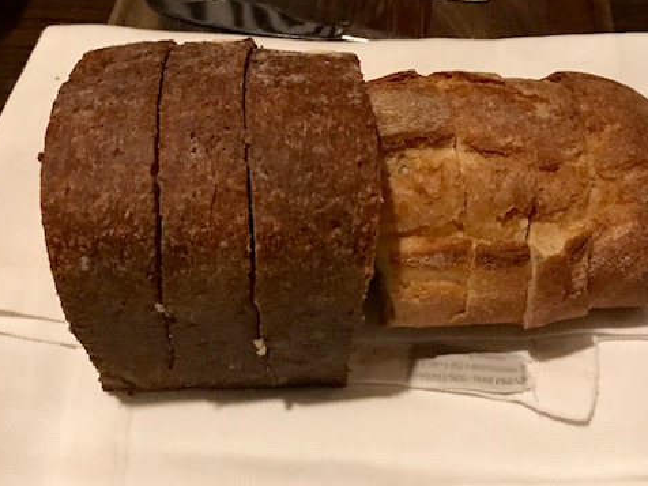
The distance between the camera and the dark rye bread loaf seen at (109,211) comes out to 33.6 cm.
Of the folded white napkin seen at (317,434) and the butter knife seen at (249,17), the shallower in depth is the folded white napkin.
